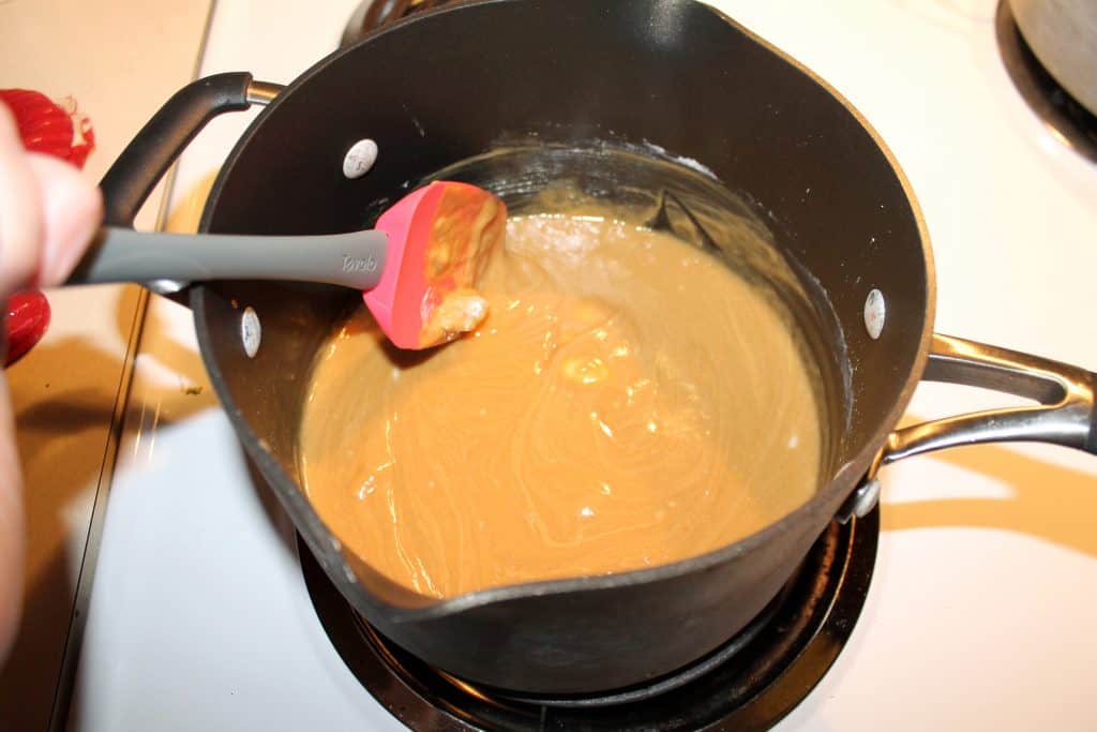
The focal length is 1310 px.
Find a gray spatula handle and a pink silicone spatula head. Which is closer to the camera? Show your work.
Gray spatula handle: pixel (235, 258), depth ~ 37.3 cm
Pink silicone spatula head: pixel (435, 263), depth ~ 47.3 cm
Comparison: 37.3 < 47.3
Closer: gray spatula handle
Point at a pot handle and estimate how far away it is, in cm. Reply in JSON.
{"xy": [174, 137], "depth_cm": 39.6}
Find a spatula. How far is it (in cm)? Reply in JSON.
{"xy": [372, 260], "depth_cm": 44.7}
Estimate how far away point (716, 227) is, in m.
0.511
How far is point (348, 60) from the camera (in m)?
0.426
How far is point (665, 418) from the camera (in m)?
0.483
